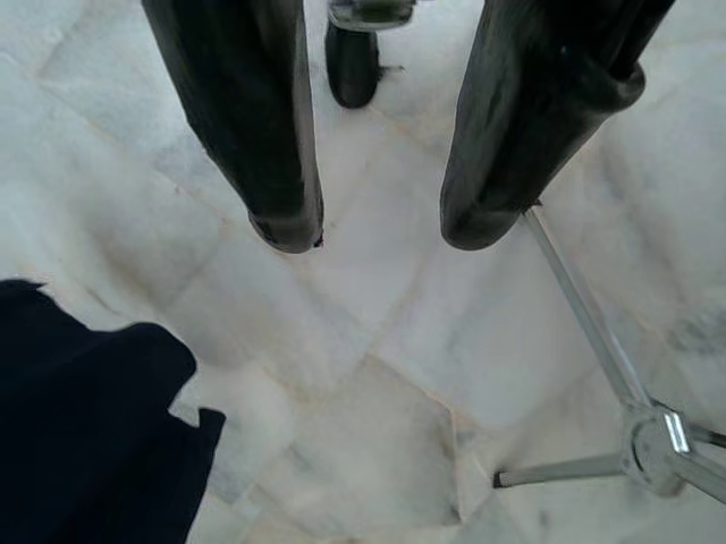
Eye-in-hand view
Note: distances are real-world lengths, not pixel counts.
**Question:** Please give distance of the spot at pixel x=298, y=473 from the spot at pixel x=303, y=306. No need to be exact. Spell it out.
**Answer:** twenty-seven centimetres

**Question:** How far is the spot at pixel x=405, y=217 from where the picture was taken? No need to be exact. Spell it out.
**Answer:** sixty-seven centimetres

**Question:** Camera distance of the spot at pixel x=298, y=473? No need to be exact. Spell it out.
**Answer:** seventy-two centimetres

**Question:** Estimate the true distance between the spot at pixel x=335, y=491 and the spot at pixel x=405, y=217. No need to be exact. Spell it out.
**Answer:** forty-six centimetres

**Question:** need distance the spot at pixel x=93, y=269 to the spot at pixel x=398, y=87
No need to be exact. Spell it out.
**Answer:** fifty-one centimetres

**Question:** How far is the spot at pixel x=335, y=491 beyond the spot at pixel x=398, y=87 as seen from the camera? No need to be exact. Spell it out.
**Answer:** eleven centimetres

